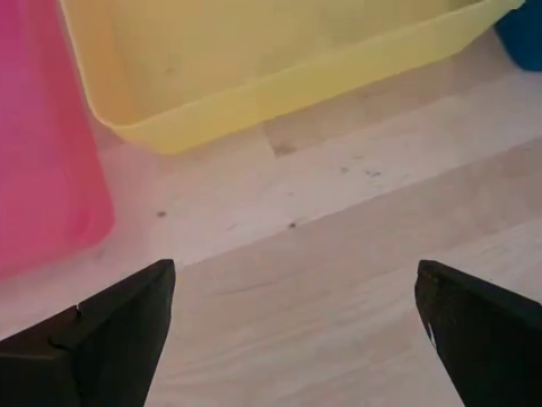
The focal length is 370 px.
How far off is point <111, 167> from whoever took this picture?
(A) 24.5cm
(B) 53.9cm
A
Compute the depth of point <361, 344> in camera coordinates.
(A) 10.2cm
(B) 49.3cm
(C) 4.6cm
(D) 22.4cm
D
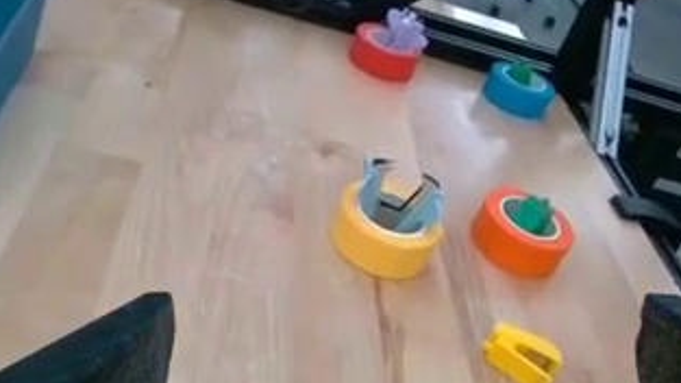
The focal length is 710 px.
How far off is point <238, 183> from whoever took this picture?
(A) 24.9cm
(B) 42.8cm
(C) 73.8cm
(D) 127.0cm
B
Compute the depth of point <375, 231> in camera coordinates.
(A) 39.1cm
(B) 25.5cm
A
